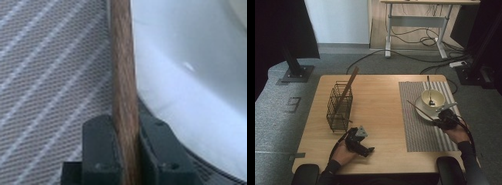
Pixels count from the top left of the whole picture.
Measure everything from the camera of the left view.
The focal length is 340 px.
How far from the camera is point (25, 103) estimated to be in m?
0.169

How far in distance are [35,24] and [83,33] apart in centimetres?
2.7

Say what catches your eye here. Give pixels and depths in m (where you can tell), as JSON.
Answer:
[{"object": "thin brown wooden stick", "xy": [122, 55]}, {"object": "white saucer", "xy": [197, 117], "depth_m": 0.172}]

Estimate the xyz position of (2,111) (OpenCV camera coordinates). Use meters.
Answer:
(-0.061, 0.009, 0.166)

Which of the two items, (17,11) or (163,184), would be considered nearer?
(163,184)

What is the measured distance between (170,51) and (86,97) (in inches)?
1.97

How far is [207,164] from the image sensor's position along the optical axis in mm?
141

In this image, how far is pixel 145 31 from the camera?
0.182 meters

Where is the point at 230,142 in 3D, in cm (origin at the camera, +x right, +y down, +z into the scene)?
(5.2, 2.5, 16.9)

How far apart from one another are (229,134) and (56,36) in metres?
0.103

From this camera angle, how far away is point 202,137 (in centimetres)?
16.4

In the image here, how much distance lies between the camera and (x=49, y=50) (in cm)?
18.2

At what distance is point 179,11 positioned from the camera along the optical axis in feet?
0.635

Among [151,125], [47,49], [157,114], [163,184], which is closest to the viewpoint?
[163,184]

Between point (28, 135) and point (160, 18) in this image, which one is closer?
point (28, 135)

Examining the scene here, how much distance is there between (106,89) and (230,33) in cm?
7.5

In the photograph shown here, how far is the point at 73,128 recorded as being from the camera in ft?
0.554

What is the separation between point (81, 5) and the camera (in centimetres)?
19.5
